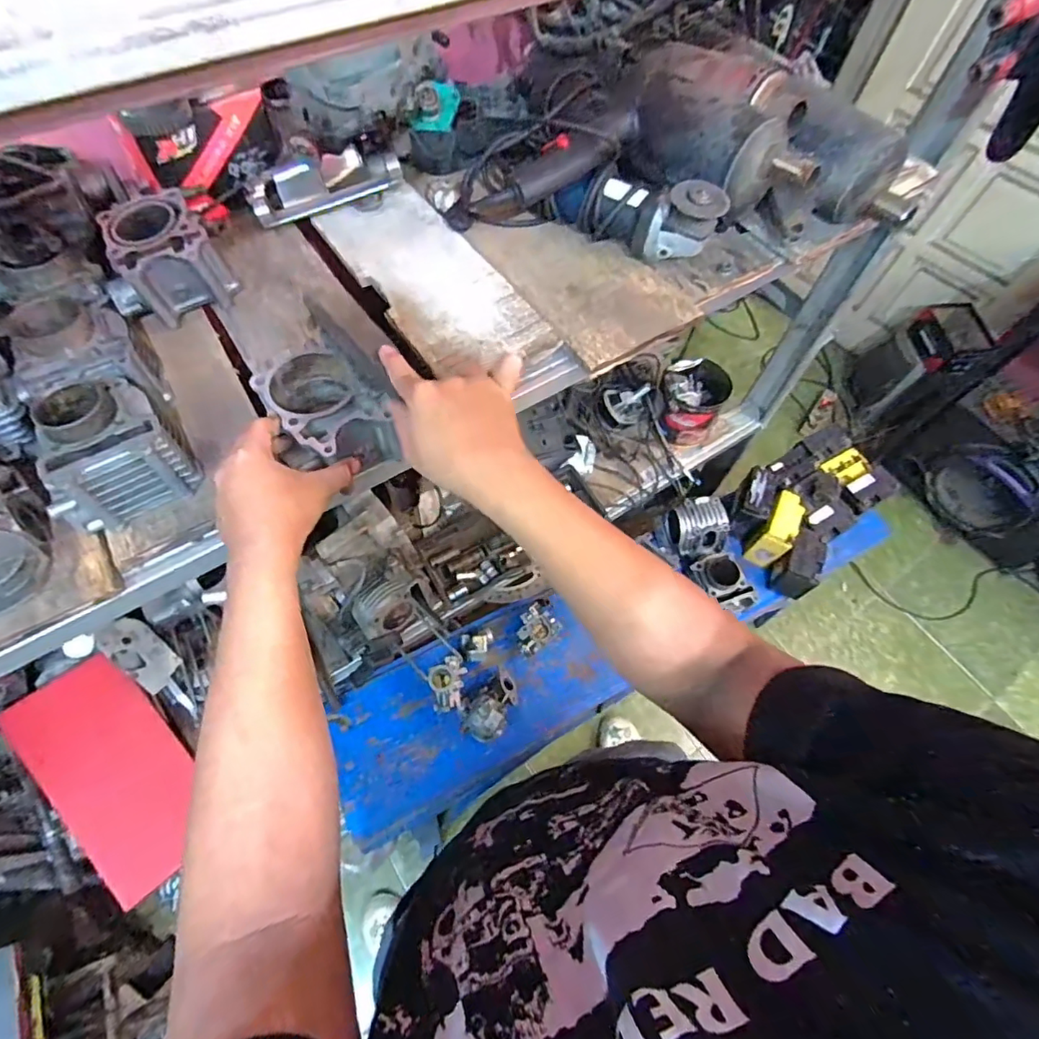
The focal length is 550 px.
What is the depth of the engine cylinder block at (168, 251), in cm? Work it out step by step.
Edges: (123, 201), (177, 326)
True size ≈ 15.1 cm
Size in the image = sqrt((177 - 123)^2 + (326 - 201)^2) = 136 px
Distance from the camera = focal length * true size / size in the image = 550 * 15.1 / 136 = 61.1 cm
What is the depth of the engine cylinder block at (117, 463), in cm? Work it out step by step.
Edges: (68, 384), (126, 524)
True size ≈ 13.9 cm
Size in the image = sqrt((126 - 68)^2 + (524 - 384)^2) = 152 px
Distance from the camera = focal length * true size / size in the image = 550 * 13.9 / 152 = 50.3 cm
